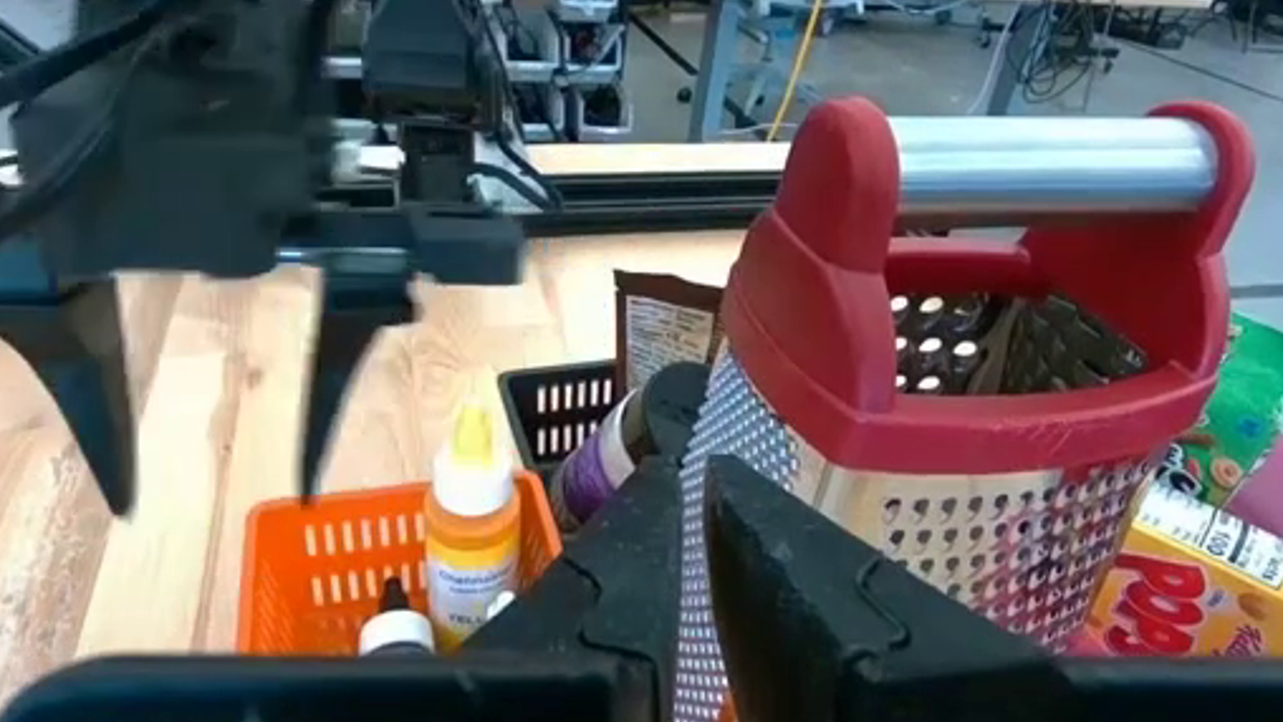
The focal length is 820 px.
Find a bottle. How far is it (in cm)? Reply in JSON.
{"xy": [471, 506], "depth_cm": 28.0}
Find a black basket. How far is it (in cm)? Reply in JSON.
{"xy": [561, 397], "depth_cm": 40.6}
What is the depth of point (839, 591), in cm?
6.8
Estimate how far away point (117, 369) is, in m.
0.243
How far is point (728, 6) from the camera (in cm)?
229.2
